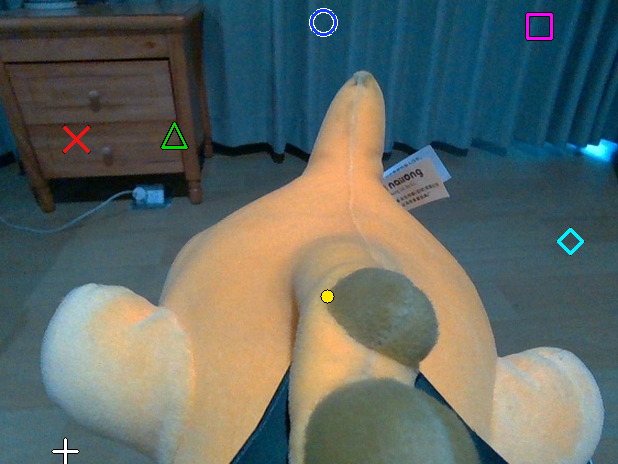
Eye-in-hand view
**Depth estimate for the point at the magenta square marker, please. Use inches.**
54 inches

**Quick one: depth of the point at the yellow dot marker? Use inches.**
3 inches

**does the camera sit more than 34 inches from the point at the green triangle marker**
Yes

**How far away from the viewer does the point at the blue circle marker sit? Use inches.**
52 inches

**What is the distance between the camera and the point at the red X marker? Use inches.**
45 inches

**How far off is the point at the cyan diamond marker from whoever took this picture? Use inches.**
42 inches

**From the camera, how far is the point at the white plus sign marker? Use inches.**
25 inches

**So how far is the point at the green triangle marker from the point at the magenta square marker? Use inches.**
46 inches

